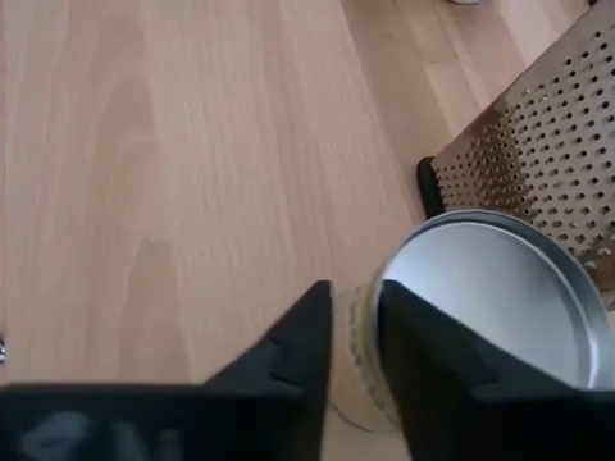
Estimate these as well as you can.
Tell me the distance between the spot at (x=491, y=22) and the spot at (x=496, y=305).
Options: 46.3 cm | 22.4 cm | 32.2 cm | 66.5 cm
32.2 cm

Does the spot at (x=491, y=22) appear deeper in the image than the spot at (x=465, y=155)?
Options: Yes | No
Yes

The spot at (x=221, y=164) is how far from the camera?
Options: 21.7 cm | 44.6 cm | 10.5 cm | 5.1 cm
21.7 cm

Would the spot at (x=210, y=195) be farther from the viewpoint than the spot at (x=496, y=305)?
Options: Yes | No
Yes

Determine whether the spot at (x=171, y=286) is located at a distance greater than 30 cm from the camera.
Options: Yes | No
No

